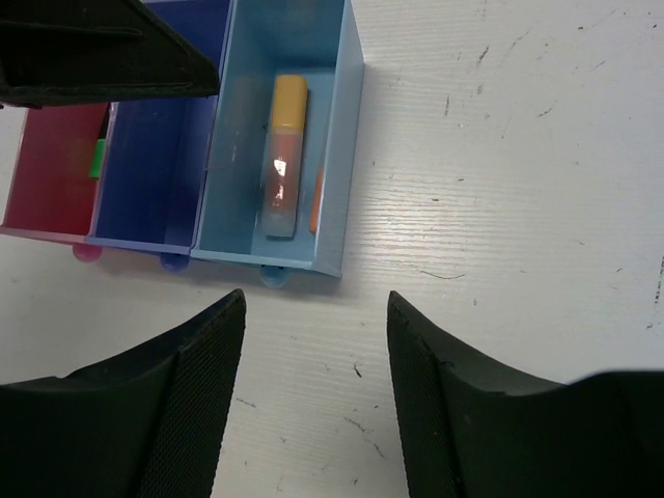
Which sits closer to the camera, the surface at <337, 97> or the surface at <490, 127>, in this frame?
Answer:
surface at <337, 97>
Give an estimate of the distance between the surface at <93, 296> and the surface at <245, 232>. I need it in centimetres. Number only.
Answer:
14.8
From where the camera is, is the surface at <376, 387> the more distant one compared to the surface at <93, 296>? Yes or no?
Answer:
no
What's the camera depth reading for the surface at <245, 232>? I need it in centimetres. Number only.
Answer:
29.1
